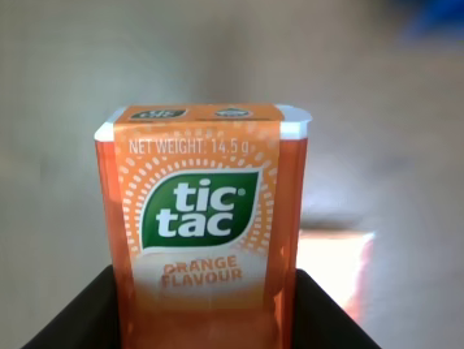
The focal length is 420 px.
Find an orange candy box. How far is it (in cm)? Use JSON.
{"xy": [207, 248], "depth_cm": 7.3}
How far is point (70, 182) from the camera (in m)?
0.203
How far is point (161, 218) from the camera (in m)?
0.073
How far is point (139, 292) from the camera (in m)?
0.076
